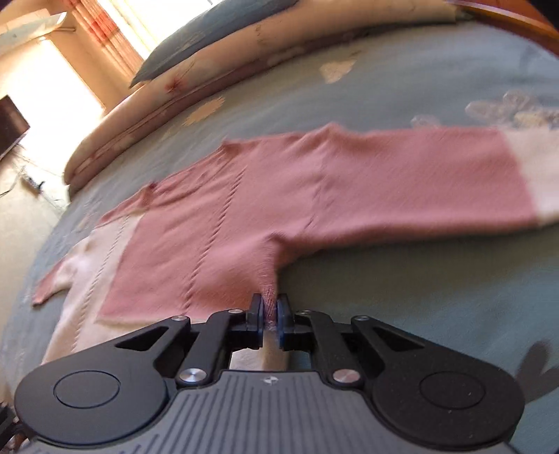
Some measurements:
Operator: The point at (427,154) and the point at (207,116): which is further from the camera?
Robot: the point at (207,116)
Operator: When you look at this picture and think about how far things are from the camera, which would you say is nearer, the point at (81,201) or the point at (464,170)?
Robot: the point at (464,170)
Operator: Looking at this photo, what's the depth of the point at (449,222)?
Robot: approximately 12.9 cm
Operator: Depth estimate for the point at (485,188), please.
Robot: approximately 13.1 cm
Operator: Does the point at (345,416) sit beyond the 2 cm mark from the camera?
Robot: yes
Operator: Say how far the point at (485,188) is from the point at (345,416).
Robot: approximately 17.3 cm
